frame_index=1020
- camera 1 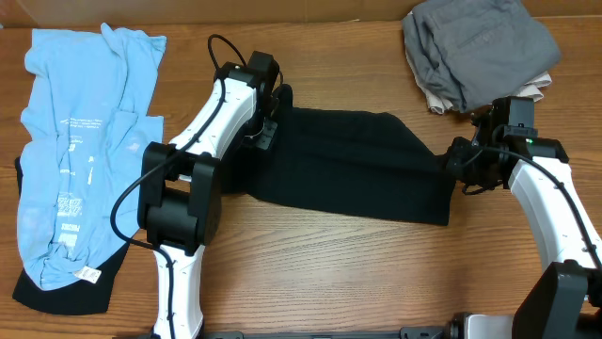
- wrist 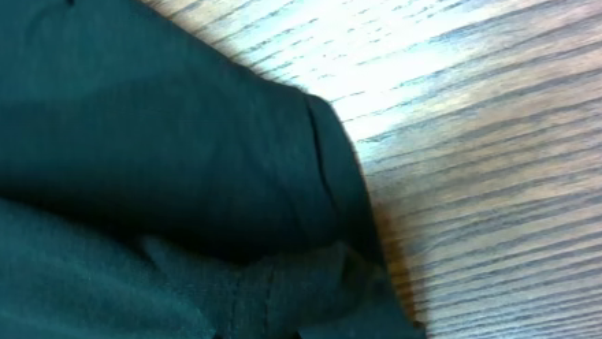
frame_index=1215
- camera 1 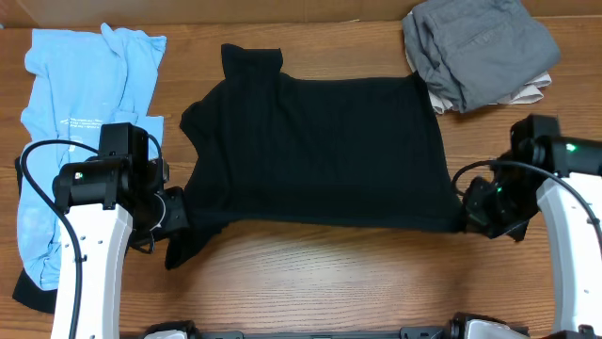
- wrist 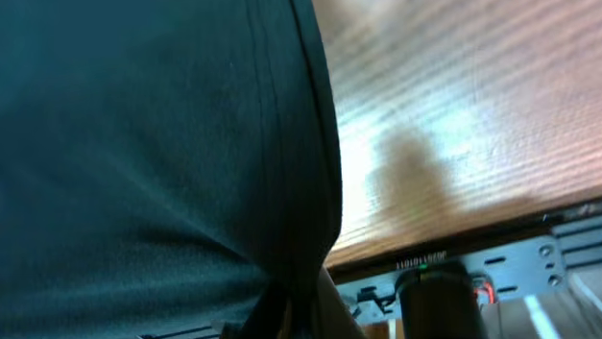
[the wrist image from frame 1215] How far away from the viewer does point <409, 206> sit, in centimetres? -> 27.0 cm
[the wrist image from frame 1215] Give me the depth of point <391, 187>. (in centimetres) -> 26.1 cm
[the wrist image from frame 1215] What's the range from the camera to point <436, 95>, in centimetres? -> 21.3 cm
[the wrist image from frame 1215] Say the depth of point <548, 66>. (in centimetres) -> 19.3 cm
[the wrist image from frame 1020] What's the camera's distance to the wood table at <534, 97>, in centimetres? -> 16.3 cm
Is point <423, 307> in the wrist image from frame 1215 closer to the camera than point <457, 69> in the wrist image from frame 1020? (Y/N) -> N
